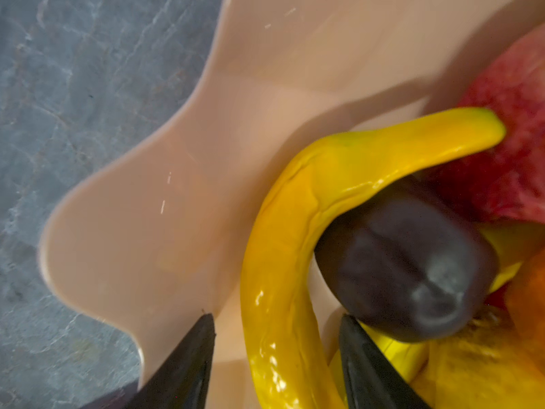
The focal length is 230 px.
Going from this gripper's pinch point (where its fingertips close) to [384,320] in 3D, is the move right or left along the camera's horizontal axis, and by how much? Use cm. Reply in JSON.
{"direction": "right", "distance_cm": 3.7}

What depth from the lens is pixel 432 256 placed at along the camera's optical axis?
7.3cm

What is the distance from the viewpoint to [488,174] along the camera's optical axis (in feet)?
0.263

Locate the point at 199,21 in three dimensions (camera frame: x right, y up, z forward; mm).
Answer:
(-34, 79, 104)

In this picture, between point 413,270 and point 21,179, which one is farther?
point 21,179

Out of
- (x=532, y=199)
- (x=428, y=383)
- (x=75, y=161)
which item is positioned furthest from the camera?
(x=75, y=161)

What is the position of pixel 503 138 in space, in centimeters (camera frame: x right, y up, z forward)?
(7.6, 2.0, 7.4)

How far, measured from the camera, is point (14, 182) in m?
0.125

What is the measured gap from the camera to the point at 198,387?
8.2 centimetres

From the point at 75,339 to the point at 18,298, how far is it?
0.041 meters

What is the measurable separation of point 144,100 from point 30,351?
17.5cm

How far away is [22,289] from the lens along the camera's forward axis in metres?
0.143

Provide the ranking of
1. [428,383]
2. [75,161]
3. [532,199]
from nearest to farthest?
1. [532,199]
2. [428,383]
3. [75,161]

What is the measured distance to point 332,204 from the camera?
0.077m

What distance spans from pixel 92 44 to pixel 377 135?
13.4 centimetres

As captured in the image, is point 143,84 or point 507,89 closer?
point 507,89

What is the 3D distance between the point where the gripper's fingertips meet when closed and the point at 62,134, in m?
0.139

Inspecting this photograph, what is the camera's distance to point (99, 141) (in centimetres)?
11.9

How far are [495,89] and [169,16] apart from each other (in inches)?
5.29

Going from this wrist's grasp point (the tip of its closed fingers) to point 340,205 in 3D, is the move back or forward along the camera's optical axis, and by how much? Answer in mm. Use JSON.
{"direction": "back", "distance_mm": 19}

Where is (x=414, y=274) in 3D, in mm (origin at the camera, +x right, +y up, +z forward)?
(46, -21, 74)

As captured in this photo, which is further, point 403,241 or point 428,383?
point 428,383

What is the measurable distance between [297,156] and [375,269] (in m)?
0.045

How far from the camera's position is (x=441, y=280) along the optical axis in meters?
0.072

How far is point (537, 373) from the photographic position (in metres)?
0.074

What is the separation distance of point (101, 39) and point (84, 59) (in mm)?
13

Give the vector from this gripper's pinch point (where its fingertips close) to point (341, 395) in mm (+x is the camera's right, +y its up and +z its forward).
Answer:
(31, -34, 12)
